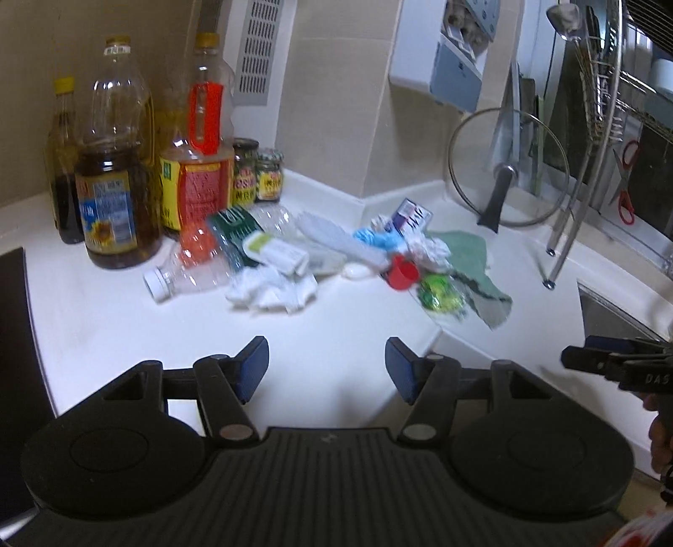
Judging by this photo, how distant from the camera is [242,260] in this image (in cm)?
36.6

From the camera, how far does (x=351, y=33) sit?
1.385 feet

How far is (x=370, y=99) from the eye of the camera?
1.474ft

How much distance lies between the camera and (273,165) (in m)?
0.551

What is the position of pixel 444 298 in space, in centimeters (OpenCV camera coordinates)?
(14.6, 3.8, 37.7)

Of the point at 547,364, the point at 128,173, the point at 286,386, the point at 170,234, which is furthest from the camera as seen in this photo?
the point at 170,234

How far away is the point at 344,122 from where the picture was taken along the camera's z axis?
1.621 feet

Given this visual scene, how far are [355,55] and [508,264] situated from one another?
0.495 metres

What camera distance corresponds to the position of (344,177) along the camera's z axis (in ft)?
1.749

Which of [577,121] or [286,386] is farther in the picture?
[577,121]

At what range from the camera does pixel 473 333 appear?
0.363 metres

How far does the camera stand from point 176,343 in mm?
274

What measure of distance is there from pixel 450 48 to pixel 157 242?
529 millimetres

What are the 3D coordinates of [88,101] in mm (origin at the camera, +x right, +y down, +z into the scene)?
(-274, -190, 242)

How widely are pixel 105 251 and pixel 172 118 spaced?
7.61 inches

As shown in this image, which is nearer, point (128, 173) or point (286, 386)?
point (286, 386)

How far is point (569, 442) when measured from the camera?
0.046 metres

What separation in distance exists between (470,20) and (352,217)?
46.4 cm

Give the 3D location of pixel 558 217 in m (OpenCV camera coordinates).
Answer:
(0.625, -0.137, 0.680)

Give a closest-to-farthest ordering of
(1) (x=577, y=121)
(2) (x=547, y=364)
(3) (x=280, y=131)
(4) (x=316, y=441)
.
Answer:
1. (4) (x=316, y=441)
2. (2) (x=547, y=364)
3. (3) (x=280, y=131)
4. (1) (x=577, y=121)

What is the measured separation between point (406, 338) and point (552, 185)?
0.756 meters

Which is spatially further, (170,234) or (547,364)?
(170,234)

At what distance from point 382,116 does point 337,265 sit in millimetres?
261
